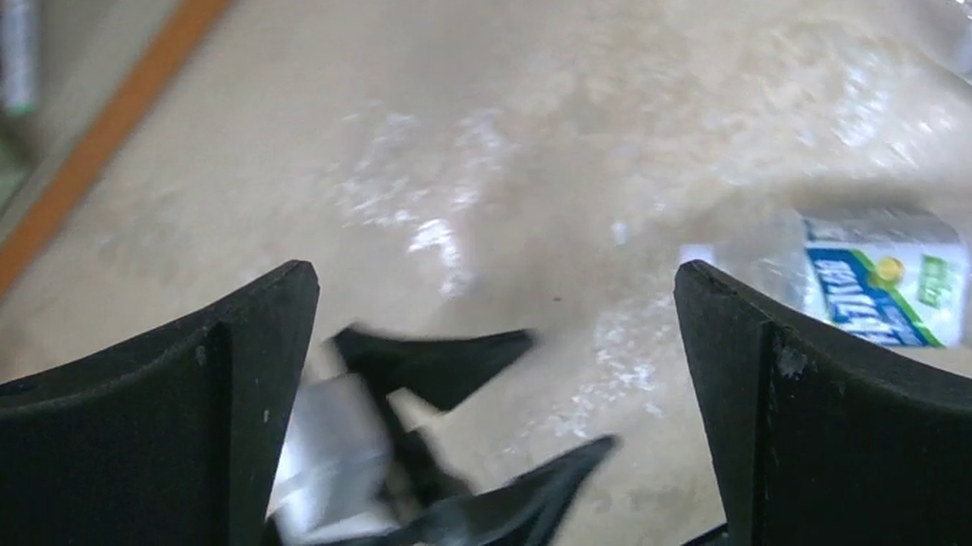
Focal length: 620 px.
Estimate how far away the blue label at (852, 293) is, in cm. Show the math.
Physical size ≈ 6.5 cm
Edge pixels: (812, 248), (898, 345)
Size in pixels = √((898 − 812)² + (345 − 248)²) = 130 px
Distance = focal length × physical size ÷ size in pixels = 620 × 6.5 ÷ 130 = 31.0 cm
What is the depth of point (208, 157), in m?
0.45
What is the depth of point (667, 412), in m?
0.41
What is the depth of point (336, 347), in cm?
31.1
